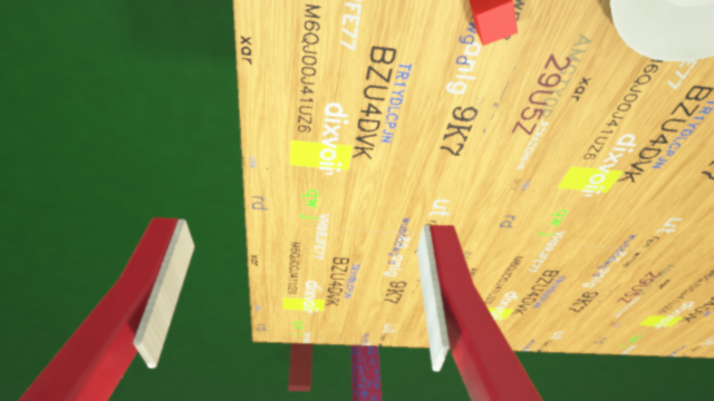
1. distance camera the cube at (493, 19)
29.4 centimeters
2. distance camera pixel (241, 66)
33.9 centimeters
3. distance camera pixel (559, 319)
65.5 centimeters
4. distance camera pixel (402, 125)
38.5 centimeters
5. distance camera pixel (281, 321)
63.4 centimeters
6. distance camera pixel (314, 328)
65.1 centimeters
